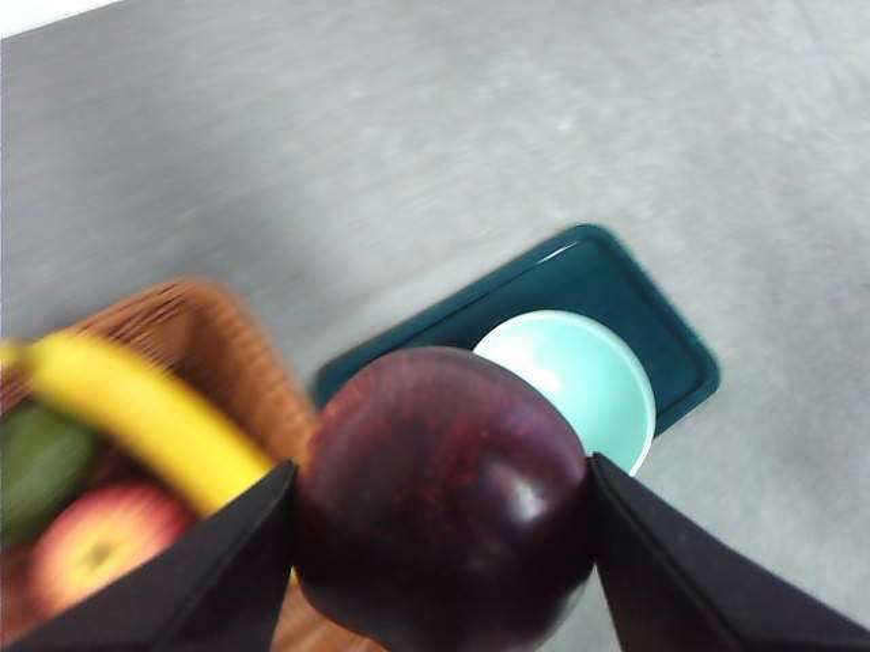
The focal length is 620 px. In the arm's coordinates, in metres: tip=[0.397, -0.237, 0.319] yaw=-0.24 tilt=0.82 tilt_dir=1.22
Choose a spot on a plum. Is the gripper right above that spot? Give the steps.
Plum: at (442, 512)
Where the gripper would land: (450, 474)
Error right in the picture ≈ -0.004 m
Error up in the picture ≈ -0.011 m
Picture right, in the arm's axes = (cos(yaw), sin(yaw)) = (cos(-0.24), sin(-0.24)) = (0.971, -0.238)
Picture up, in the arm's axes = (-sin(yaw), cos(yaw)) = (0.238, 0.971)
Move = error right × picture right + error up × picture up = -0.004 × (0.971, -0.238) + (-0.011) × (0.238, 0.971) = (-0.007, -0.010) m
Target = tip + move = (0.397, -0.237) + (-0.007, -0.010) = (0.390, -0.247) m
Distance to move = √((-0.007)² + (-0.010)²) = 0.012 m
Lined up (within 0.02 m)? 0.012 < 0.02, so yes
